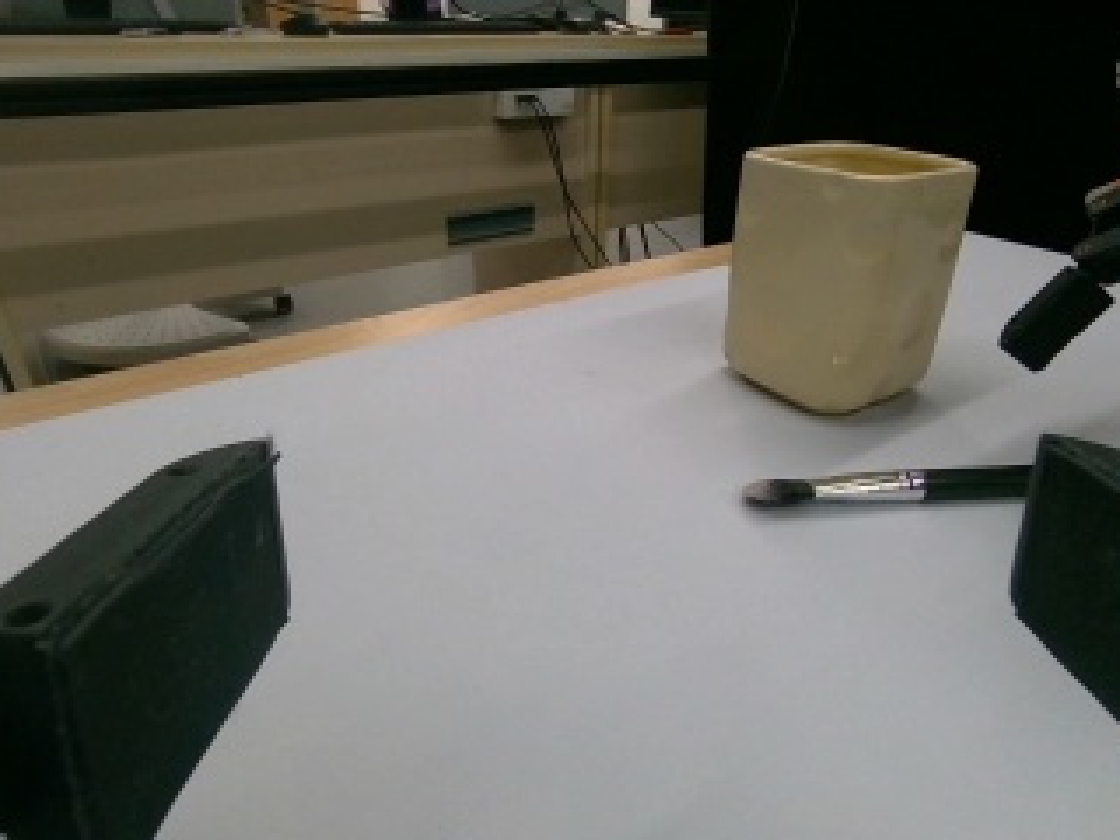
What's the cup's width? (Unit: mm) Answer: 97 mm.
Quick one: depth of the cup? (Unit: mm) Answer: 318 mm.
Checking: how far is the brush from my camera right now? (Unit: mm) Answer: 292 mm.
